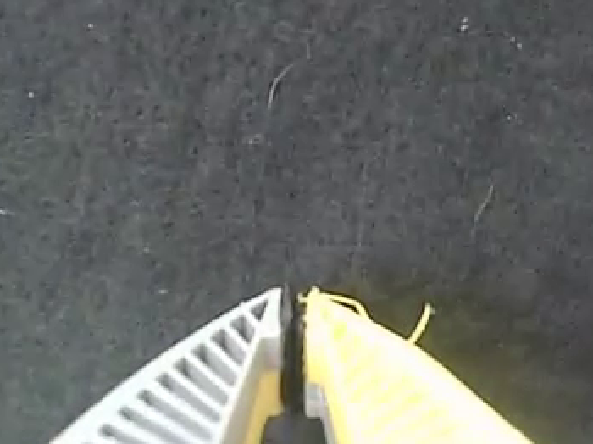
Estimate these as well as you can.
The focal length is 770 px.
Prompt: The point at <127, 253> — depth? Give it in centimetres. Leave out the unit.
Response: 15.1

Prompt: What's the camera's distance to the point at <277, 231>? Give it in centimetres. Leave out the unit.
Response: 14.7

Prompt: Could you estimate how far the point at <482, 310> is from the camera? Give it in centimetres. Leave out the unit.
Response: 14.2

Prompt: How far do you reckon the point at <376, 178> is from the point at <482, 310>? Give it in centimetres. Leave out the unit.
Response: 3.1

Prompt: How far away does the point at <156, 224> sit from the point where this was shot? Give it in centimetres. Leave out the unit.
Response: 15.0

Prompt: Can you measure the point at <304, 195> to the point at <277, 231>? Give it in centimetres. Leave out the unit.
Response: 0.8

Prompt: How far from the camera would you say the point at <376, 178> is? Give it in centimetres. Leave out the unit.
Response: 14.5

